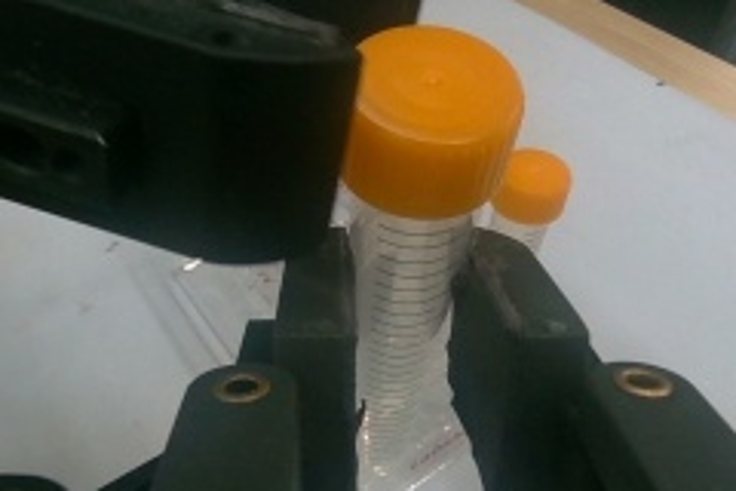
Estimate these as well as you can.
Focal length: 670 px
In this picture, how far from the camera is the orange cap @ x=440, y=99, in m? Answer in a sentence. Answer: The camera sees the orange cap @ x=440, y=99 at a depth of 0.063 m.
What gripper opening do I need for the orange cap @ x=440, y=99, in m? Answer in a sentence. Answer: The real-world width of the orange cap @ x=440, y=99 is close to 0.015 m.
